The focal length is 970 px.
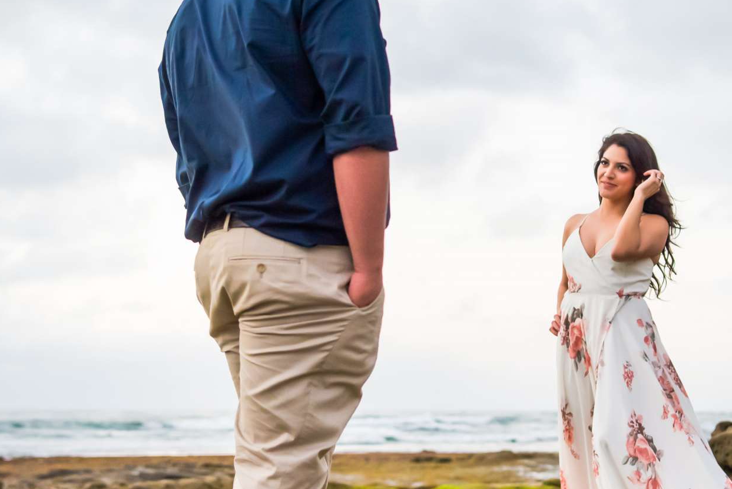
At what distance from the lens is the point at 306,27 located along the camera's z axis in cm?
280

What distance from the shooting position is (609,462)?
13.2 feet

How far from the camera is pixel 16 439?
1714 inches

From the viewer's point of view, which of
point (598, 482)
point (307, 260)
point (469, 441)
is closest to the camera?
point (307, 260)

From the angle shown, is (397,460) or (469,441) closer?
(397,460)

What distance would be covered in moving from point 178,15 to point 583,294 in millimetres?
2294

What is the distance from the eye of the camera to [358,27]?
2716mm

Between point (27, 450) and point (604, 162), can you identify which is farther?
point (27, 450)

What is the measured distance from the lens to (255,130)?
281 centimetres

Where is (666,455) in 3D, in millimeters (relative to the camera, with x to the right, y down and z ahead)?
(1278, 898, 4019)

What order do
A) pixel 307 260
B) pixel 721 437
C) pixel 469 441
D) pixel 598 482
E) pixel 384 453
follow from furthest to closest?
1. pixel 469 441
2. pixel 384 453
3. pixel 721 437
4. pixel 598 482
5. pixel 307 260

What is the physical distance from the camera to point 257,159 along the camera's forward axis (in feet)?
9.12

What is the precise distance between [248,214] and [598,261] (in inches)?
86.1

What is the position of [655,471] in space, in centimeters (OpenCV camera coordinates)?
(121, 96, 397)

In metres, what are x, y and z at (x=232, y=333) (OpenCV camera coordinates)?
(-0.39, 0.26, 2.93)

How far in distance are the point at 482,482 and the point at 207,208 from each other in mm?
18025

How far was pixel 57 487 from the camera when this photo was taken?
33.1 feet

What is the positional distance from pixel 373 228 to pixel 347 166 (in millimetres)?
182

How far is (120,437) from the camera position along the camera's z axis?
145 feet

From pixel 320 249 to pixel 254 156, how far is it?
32 cm

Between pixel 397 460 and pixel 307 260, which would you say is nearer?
pixel 307 260

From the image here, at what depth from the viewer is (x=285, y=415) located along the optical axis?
2684 millimetres

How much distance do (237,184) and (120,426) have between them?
50702mm
